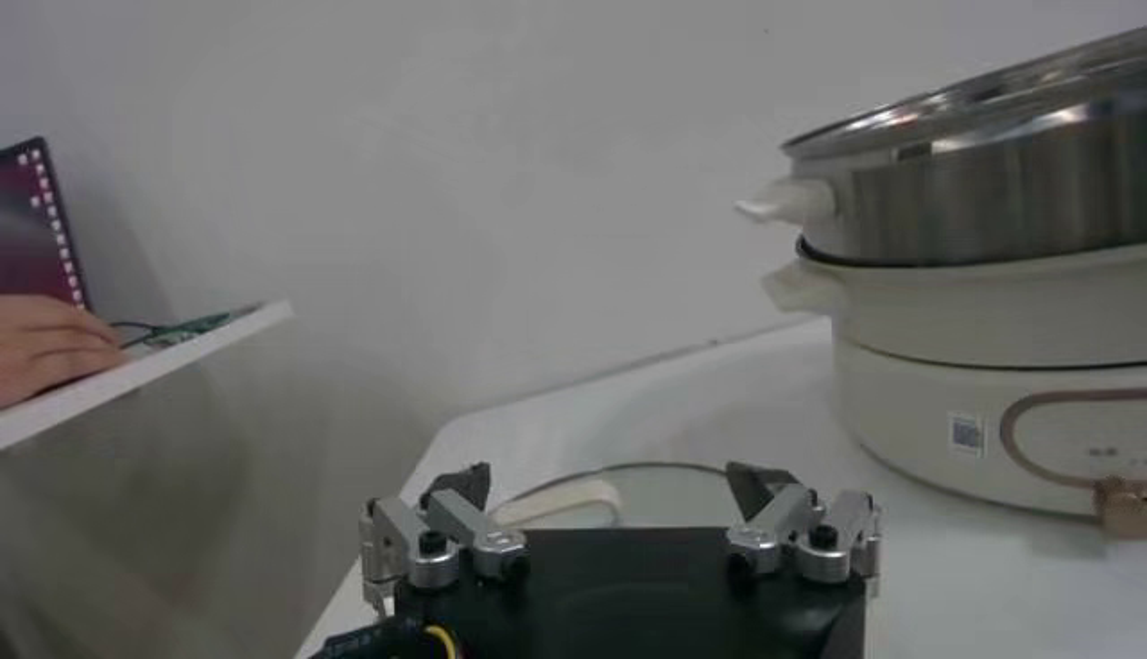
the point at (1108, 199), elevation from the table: 16.8 centimetres
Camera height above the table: 24.2 centimetres
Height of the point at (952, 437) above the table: 4.8 centimetres
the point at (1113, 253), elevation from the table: 14.5 centimetres
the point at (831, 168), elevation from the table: 20.2 centimetres
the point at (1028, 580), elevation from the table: 0.0 centimetres
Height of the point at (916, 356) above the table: 9.2 centimetres
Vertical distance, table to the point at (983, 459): 3.8 centimetres
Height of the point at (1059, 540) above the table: 0.0 centimetres
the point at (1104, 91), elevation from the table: 21.1 centimetres
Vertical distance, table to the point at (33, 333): 25.1 centimetres
